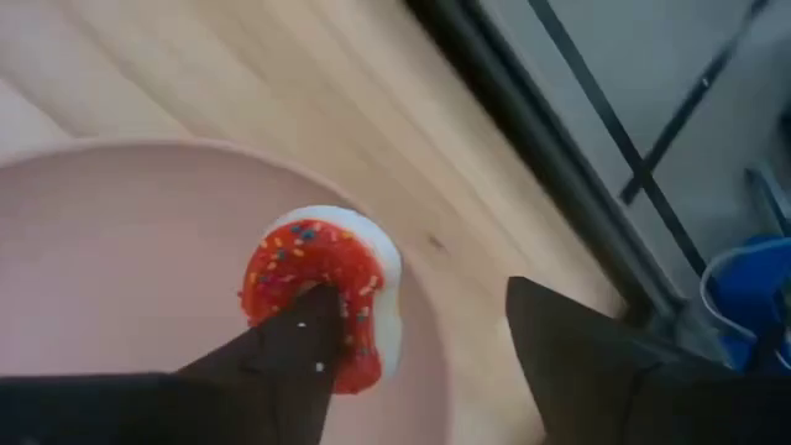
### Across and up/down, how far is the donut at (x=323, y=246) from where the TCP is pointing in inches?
1.1 in left, then 0.7 in up

